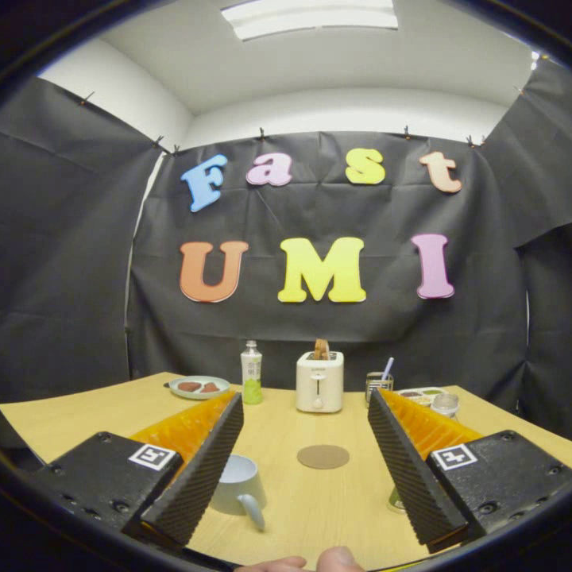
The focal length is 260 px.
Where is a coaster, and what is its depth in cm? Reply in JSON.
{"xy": [323, 456], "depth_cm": 37.9}
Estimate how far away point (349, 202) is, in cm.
104.2
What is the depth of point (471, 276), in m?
0.896
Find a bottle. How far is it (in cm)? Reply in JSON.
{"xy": [251, 373], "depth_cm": 68.2}
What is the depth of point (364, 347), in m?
0.923
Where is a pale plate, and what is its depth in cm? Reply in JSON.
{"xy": [199, 387], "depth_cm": 71.0}
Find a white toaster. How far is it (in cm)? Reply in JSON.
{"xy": [319, 381], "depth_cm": 62.1}
